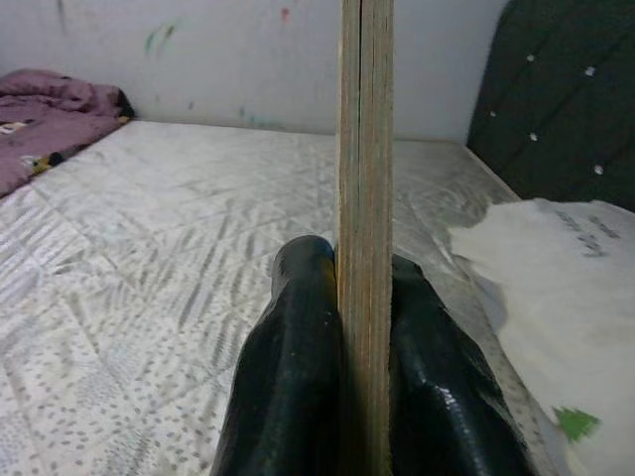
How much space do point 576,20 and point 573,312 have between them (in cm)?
77.8

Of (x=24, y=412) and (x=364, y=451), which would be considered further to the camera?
(x=24, y=412)

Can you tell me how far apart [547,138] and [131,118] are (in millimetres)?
1362

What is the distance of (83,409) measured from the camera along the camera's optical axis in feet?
1.580

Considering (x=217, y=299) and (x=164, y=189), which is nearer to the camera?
(x=217, y=299)

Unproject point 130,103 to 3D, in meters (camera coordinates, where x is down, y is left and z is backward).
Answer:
(-0.495, 0.691, -1.451)

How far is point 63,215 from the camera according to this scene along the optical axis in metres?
0.860

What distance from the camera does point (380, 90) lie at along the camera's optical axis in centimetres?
7.6

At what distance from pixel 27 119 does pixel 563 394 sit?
5.148 feet

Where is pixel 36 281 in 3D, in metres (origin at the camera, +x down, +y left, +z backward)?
(0.072, 0.481, -0.674)

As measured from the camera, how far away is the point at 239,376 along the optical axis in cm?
6.3

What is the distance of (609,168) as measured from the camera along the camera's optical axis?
80.9 centimetres

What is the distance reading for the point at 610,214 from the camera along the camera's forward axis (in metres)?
0.677

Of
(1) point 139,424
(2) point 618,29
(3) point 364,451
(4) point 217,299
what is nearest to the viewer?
(3) point 364,451

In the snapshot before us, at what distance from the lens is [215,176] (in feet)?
3.584

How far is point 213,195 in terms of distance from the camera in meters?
0.986

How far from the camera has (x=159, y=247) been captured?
0.783 m

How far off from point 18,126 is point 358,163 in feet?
4.960

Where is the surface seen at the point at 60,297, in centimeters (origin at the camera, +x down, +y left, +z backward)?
(9.6, 42.0, -64.3)

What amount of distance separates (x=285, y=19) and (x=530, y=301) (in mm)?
1197

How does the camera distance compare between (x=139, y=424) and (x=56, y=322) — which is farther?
(x=56, y=322)

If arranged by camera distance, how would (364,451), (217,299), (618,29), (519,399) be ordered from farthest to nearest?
(618,29) > (217,299) > (519,399) > (364,451)

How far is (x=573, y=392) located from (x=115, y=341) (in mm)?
599
